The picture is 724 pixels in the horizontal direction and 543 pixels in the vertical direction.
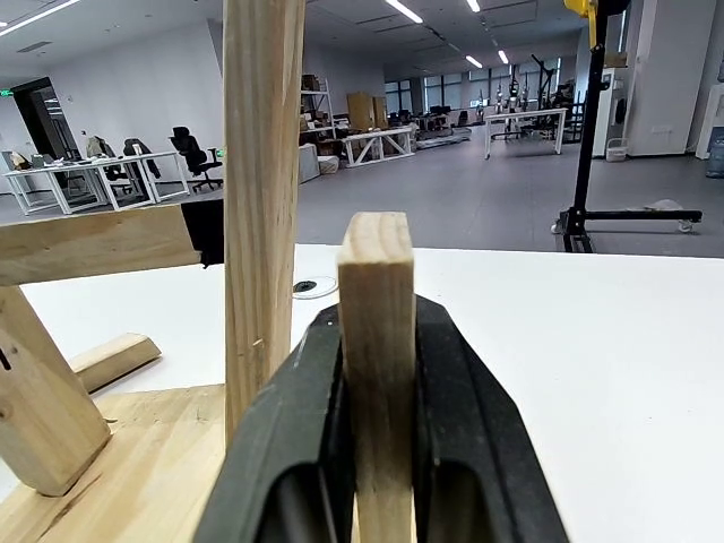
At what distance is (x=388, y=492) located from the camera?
0.236 feet

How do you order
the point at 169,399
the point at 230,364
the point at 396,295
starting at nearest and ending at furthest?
the point at 396,295 → the point at 230,364 → the point at 169,399

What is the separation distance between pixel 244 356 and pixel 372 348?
48 mm

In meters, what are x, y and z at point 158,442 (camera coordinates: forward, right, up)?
(0.185, -0.116, -0.083)

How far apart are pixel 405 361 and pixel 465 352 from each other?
0.042 feet

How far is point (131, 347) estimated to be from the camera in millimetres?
265

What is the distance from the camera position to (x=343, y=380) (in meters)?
0.062

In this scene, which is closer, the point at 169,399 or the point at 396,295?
the point at 396,295

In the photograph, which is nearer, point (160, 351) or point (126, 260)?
point (126, 260)

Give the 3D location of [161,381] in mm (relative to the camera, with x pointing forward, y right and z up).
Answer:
(246, -153, -67)

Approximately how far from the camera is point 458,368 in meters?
0.062

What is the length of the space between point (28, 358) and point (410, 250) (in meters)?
0.197

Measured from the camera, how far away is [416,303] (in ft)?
0.254

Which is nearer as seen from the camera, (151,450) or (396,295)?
(396,295)

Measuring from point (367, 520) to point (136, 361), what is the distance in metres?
0.265

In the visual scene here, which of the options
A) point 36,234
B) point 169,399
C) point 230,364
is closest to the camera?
point 230,364

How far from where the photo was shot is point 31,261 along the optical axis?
0.472ft

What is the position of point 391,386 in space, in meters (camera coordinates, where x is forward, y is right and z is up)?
(0.062, 0.003, -0.018)

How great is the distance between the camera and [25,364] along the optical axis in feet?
0.513

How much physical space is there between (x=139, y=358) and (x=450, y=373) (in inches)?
11.38

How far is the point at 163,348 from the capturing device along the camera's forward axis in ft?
0.939

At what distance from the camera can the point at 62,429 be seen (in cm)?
17.3
